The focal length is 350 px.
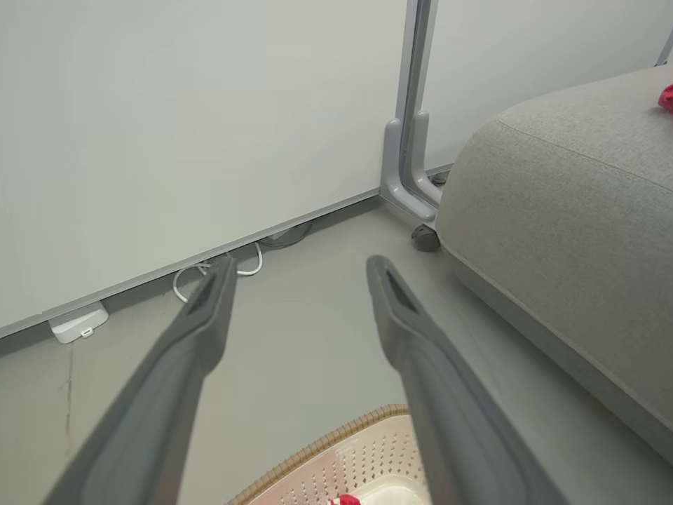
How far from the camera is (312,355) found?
591mm

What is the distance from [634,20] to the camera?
38.71 inches

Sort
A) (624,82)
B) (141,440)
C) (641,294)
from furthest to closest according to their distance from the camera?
(624,82), (641,294), (141,440)

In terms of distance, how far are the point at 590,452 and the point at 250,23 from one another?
0.768 m

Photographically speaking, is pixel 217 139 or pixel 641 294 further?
pixel 217 139

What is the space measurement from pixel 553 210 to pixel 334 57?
1.385ft

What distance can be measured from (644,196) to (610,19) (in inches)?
36.46

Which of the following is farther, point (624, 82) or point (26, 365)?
point (26, 365)

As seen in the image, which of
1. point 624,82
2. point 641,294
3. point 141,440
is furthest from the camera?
point 624,82

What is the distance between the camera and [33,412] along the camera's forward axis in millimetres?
504

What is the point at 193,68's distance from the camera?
47.4cm

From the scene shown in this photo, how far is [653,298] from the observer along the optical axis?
1.169ft

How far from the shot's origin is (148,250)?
0.602 meters

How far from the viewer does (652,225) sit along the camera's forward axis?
0.346 metres

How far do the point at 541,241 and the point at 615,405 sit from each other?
0.228 metres

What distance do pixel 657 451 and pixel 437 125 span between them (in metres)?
0.687

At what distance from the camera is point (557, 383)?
21.64 inches

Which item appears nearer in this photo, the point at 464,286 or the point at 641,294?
the point at 641,294

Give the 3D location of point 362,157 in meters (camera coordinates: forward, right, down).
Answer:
(0.751, 0.056, -0.209)

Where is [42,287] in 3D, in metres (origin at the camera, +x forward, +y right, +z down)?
(0.532, -0.493, 0.059)

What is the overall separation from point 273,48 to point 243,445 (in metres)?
0.598

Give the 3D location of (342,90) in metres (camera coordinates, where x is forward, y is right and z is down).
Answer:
(0.630, 0.012, -0.302)

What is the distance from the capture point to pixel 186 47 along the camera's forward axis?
45.4cm
